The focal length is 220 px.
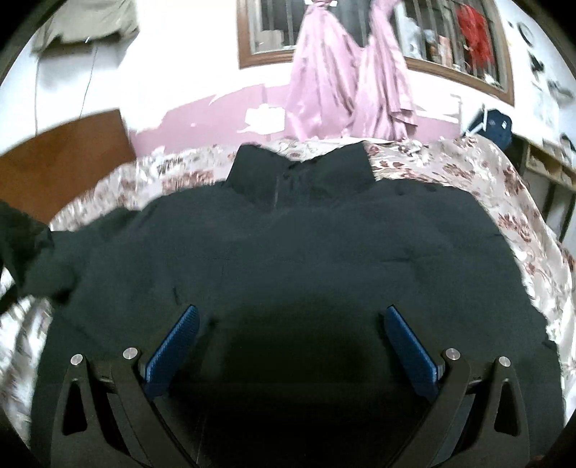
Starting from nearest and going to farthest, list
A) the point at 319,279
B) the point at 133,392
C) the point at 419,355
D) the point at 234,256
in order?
the point at 133,392 < the point at 419,355 < the point at 319,279 < the point at 234,256

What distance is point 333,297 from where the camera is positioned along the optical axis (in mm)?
141

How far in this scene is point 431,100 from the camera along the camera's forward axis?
834 millimetres

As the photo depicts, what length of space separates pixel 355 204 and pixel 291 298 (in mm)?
141

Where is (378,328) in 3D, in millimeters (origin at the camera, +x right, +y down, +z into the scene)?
(52, 50, 115)

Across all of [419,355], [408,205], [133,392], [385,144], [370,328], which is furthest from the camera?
[385,144]

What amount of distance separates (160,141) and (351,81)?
1192mm

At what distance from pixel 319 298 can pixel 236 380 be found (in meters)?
0.074

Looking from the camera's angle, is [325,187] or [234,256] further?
[325,187]

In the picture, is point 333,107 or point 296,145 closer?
point 296,145

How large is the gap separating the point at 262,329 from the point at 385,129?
1.128m

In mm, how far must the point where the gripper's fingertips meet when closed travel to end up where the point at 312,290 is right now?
24

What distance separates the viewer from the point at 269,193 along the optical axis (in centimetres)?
29.8

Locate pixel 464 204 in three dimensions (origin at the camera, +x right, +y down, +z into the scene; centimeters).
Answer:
(21.1, -4.7, 20.3)

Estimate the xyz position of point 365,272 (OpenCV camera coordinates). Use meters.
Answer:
(0.056, 0.022, 0.155)

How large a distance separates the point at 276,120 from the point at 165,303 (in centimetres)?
113.8

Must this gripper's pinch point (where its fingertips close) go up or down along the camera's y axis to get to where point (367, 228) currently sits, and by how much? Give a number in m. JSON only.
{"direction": "up", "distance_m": 0.050}

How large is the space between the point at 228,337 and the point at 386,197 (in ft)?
0.726

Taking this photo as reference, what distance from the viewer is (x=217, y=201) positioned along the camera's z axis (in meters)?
0.279

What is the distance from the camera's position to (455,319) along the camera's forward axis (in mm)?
107

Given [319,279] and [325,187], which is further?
[325,187]

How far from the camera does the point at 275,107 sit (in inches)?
39.65

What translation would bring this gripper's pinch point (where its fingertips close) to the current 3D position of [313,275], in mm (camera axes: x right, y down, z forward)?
(16, -13, 29)

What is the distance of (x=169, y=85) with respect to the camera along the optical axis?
3.065ft

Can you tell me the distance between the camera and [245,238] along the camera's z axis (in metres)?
0.201

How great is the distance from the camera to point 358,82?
82.5 centimetres

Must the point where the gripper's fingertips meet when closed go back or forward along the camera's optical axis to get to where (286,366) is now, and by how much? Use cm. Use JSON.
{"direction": "back", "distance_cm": 2.6}
